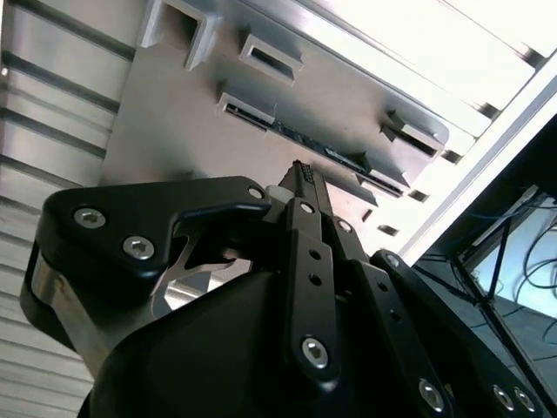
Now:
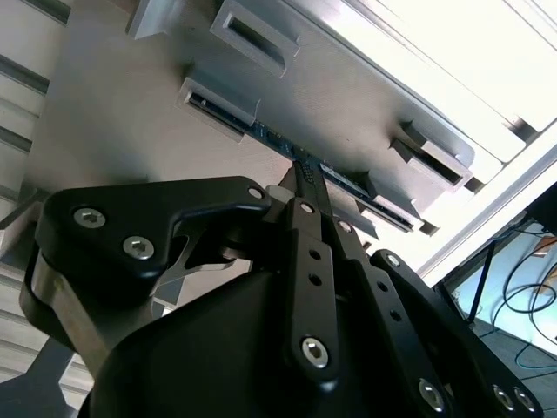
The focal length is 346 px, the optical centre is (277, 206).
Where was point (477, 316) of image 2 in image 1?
[498, 295]
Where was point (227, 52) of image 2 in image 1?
[250, 71]
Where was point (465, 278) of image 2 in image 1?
[483, 257]
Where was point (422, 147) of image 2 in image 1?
[402, 129]
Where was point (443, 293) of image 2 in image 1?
[462, 272]
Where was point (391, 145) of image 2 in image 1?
[381, 130]
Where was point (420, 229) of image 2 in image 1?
[412, 196]
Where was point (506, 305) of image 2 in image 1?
[527, 281]
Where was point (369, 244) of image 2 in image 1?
[370, 211]
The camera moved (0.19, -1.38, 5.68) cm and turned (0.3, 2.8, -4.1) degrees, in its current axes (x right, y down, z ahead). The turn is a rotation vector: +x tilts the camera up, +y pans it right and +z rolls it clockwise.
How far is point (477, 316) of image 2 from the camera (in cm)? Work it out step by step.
Same point in image 1: (498, 295)
Lens distortion: small
With the camera's turn undone = (498, 295) rotated by (-0.3, -2.8, 4.1) degrees = (468, 309)
Parallax in x = 468 - 477 = -9 px, too small to triangulate
Estimated depth ≈ 134.3 cm
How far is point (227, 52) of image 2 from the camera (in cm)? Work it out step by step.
Same point in image 1: (250, 71)
Lens distortion: small
With the camera's turn undone = (250, 71) rotated by (-0.3, -2.8, 4.1) degrees = (243, 70)
Parallax in y = 70 - 52 = 18 px
Pixels from centre = 70 - 206 = -136 px
Depth = (focal length * move down - pixels from centre * move ahead) / parallax = (346 * (-1.38) - (-136) * 5.68) / 18 = (-477.48 - (-772.48)) / 18 = 295 / 18 = 16.4 cm
